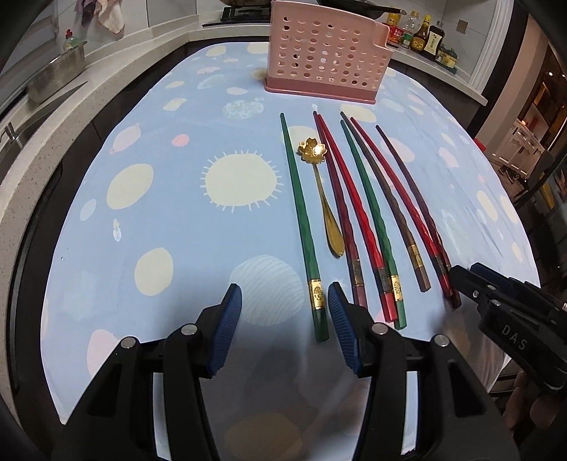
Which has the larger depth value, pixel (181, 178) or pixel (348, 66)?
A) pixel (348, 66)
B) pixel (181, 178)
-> A)
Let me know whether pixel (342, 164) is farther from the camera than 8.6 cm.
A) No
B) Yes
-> B)
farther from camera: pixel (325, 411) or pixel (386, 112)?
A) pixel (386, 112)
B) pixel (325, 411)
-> A)
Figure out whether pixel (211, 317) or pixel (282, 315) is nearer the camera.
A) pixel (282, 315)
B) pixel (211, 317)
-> B)
